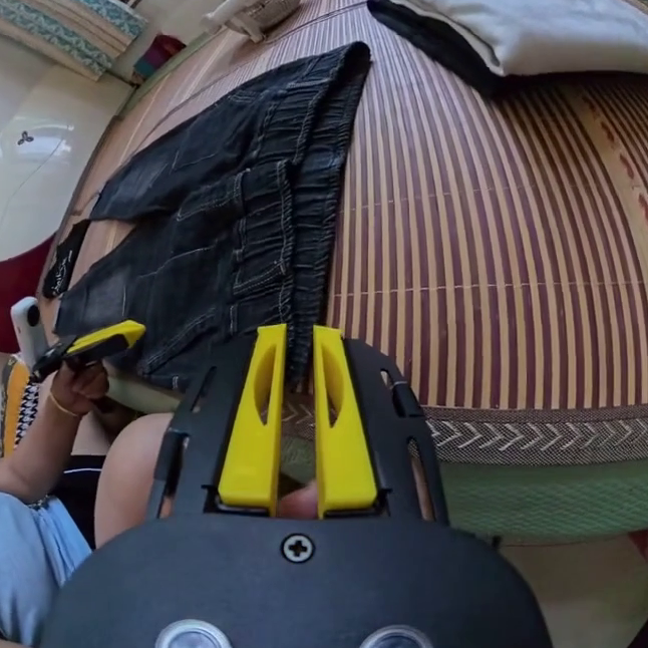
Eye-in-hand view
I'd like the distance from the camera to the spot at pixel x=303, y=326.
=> approx. 9.1 in
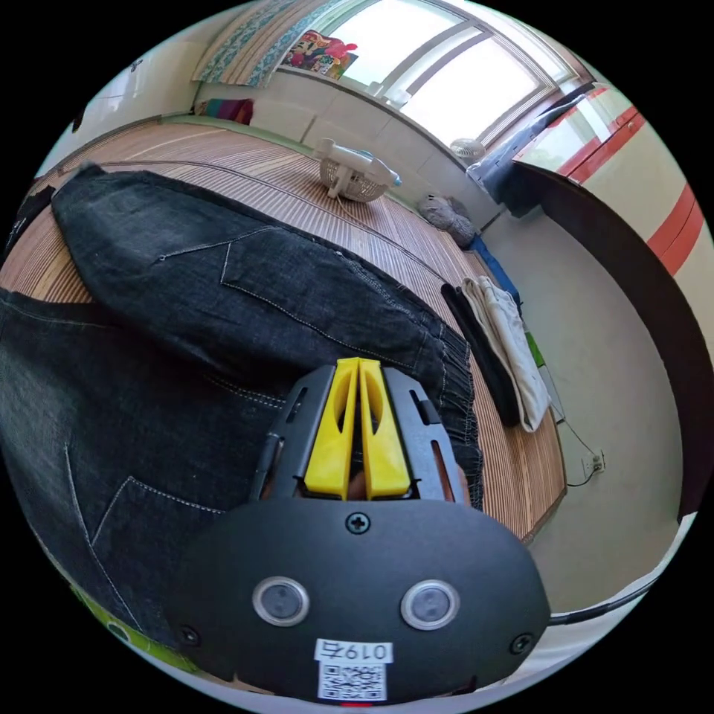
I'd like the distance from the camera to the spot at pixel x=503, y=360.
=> approx. 15.8 in
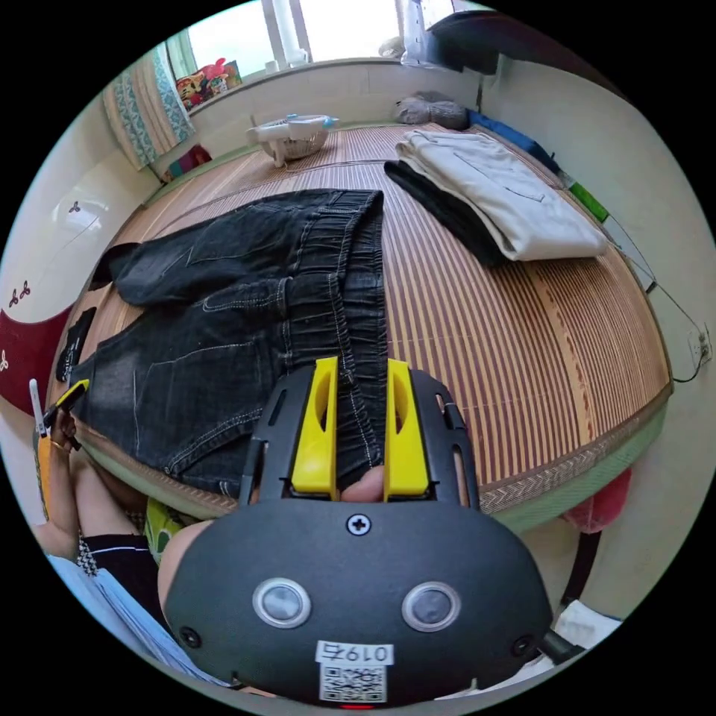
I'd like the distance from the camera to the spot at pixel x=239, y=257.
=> approx. 11.7 in
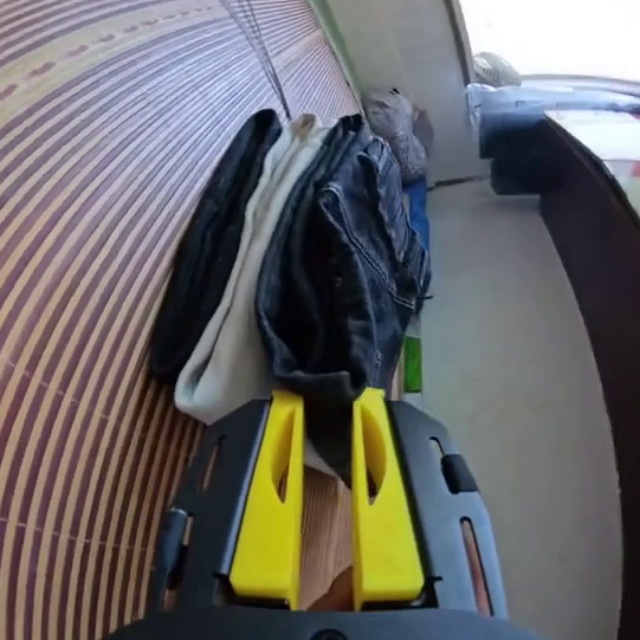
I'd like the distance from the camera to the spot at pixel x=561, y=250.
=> approx. 47.8 in
